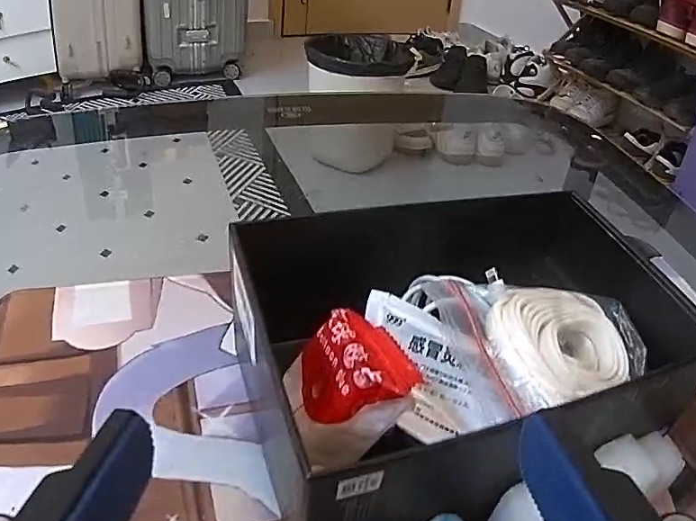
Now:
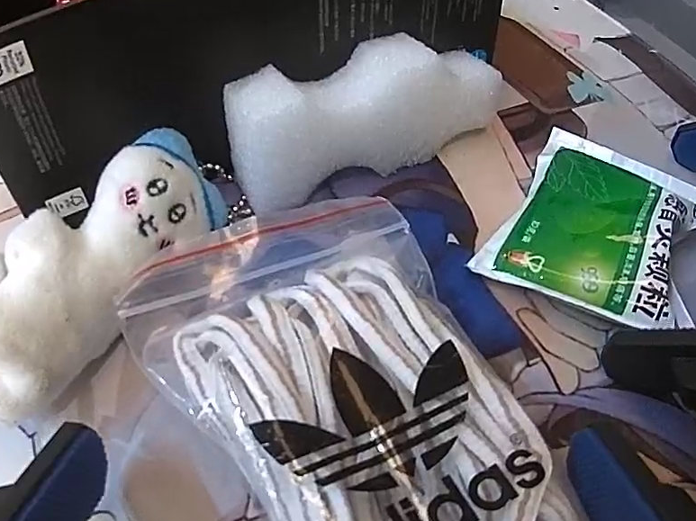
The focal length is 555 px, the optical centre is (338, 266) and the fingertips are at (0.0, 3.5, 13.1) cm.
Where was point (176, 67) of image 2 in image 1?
[468, 468]
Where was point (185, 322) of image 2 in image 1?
out of view
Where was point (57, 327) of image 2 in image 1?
out of view
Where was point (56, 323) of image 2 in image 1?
out of view
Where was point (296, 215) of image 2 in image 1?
out of view
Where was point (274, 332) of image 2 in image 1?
out of view
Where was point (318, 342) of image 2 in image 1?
out of view
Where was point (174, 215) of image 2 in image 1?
out of view
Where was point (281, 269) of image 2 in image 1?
out of view
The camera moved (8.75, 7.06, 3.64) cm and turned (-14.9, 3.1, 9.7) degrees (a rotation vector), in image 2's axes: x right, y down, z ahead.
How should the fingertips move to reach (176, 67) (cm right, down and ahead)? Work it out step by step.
In image 1: (468, 468)
Lens distortion: too large to triangulate
Depth by eye: about 14.0 cm
Right of the camera: about -4.4 cm
Down from the camera: about -5.4 cm
Offset = (right, down, depth) - fingertips = (-4.4, -5.4, 14.0) - (0.0, 3.5, 13.1) = (-4.4, -8.9, 0.9) cm
Between the fingers? no
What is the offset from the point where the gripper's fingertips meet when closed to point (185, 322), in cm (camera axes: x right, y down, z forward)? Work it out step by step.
In image 1: out of view, so can't triangulate
Depth by eye: about 12.1 cm
Right of the camera = (x - centre x) * depth / focal length = (185 - 338) * 12.1 / 555 = -3.3 cm
Down from the camera = (y - centre y) * depth / focal length = (322 - 266) * 12.1 / 555 = 1.2 cm
Offset = (right, down, depth) - fingertips = (-3.3, 1.2, 12.1) - (0.0, 3.5, 13.1) = (-3.3, -2.3, -1.0) cm
Between the fingers? no
